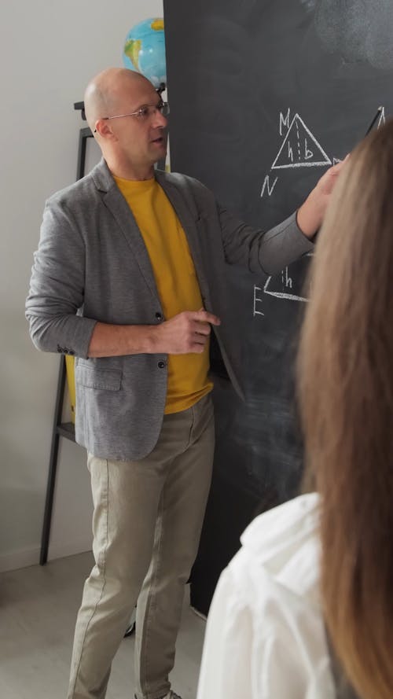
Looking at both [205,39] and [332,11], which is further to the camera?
[205,39]

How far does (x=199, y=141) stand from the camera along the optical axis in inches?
98.8

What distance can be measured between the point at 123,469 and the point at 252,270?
2.07ft

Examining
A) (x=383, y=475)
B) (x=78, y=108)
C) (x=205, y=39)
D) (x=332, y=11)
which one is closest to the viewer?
(x=383, y=475)

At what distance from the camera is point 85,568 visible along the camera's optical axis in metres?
3.36

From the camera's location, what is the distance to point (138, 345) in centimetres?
198

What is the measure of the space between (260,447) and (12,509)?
1.33 m

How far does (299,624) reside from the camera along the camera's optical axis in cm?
71

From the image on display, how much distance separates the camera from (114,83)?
2.10 m

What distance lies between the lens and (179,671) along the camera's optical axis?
2.54 metres

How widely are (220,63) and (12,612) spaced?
2.01m

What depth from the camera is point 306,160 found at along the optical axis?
6.95 ft

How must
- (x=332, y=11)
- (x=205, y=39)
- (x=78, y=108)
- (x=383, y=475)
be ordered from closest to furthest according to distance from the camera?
(x=383, y=475) < (x=332, y=11) < (x=205, y=39) < (x=78, y=108)

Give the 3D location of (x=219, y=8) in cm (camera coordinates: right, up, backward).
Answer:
(7, 98, -235)

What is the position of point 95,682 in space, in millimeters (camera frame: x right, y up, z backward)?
(-260, -857, -2109)

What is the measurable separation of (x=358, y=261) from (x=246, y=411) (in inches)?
72.4

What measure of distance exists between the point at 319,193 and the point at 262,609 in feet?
4.42

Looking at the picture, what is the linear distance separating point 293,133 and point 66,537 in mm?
2068

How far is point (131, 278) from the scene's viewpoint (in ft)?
6.68

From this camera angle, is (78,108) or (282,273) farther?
(78,108)

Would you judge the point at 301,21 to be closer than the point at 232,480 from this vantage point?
Yes

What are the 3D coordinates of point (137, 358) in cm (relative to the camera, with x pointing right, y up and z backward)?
(-15, -2, -204)

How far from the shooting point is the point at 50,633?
280 centimetres
